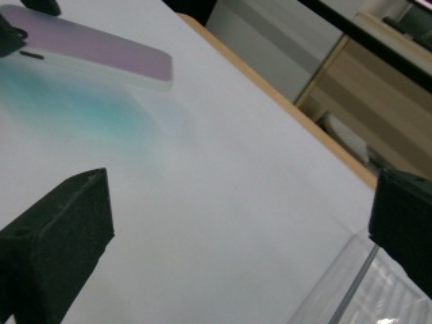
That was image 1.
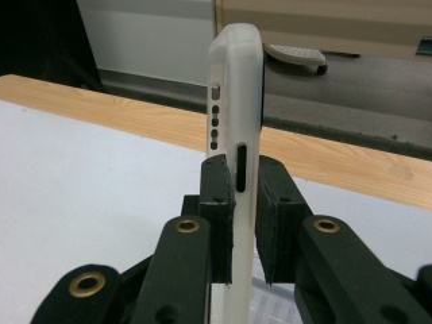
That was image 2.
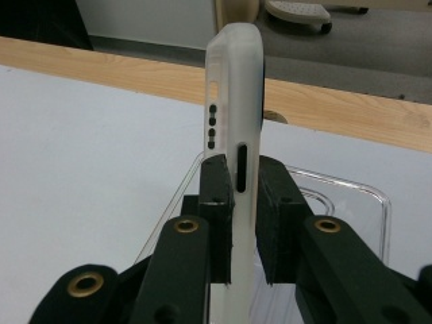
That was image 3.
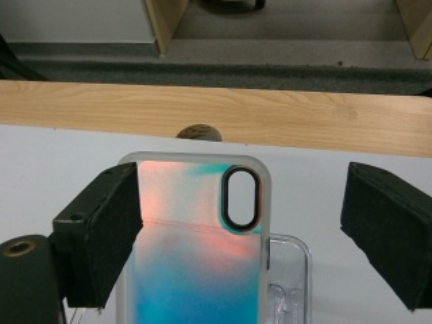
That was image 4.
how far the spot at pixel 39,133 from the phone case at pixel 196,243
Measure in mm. 248 mm
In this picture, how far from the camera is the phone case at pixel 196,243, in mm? 137 mm
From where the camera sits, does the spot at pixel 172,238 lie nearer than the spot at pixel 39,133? yes
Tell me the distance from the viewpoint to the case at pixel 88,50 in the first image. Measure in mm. 235 mm
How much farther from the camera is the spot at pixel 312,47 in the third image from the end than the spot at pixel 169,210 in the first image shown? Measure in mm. 980 mm
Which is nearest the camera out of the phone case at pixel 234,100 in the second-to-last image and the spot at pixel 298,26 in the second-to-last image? the phone case at pixel 234,100 in the second-to-last image
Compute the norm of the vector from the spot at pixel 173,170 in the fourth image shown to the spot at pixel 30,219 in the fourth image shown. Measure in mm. 175 mm
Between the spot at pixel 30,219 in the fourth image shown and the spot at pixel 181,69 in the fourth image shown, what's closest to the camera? the spot at pixel 30,219 in the fourth image shown
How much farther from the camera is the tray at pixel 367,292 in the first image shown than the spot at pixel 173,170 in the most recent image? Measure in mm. 127 mm
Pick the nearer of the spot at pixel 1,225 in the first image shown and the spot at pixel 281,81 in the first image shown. the spot at pixel 1,225 in the first image shown
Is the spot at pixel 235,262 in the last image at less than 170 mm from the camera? yes
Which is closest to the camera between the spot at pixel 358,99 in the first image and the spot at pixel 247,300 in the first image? the spot at pixel 247,300 in the first image
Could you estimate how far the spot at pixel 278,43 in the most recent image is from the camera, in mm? 1426 mm
